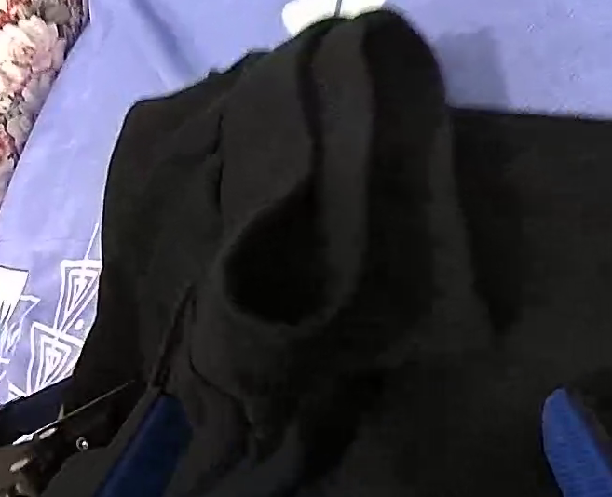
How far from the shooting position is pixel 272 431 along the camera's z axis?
15.7cm

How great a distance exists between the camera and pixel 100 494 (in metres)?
0.081

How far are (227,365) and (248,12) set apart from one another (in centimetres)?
25.0

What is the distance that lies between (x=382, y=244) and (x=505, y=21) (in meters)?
0.109

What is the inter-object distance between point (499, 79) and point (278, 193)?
9.4 centimetres

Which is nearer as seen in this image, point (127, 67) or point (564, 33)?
point (564, 33)

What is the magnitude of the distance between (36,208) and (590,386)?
492 millimetres

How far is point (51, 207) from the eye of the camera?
0.469m

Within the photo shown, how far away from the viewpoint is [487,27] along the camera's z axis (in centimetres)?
20.0

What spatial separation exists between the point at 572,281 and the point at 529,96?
74mm

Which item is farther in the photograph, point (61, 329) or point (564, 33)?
point (61, 329)

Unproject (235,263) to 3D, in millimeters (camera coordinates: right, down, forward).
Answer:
(-19, 4, 150)

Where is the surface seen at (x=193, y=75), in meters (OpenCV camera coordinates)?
(-0.074, -0.110, 0.352)

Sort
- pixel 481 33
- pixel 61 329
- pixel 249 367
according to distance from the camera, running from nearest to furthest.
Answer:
1. pixel 249 367
2. pixel 481 33
3. pixel 61 329

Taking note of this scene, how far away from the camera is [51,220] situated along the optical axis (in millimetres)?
461

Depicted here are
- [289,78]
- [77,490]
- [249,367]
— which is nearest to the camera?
[77,490]

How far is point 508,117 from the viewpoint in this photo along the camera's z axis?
16.9 cm

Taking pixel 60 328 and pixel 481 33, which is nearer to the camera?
pixel 481 33

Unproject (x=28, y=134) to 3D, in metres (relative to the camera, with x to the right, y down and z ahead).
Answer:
(-0.305, -0.122, 0.566)

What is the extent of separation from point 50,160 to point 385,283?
0.447 metres

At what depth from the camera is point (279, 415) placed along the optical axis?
156mm

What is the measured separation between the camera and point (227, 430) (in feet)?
0.535

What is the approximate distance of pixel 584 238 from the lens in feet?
0.454
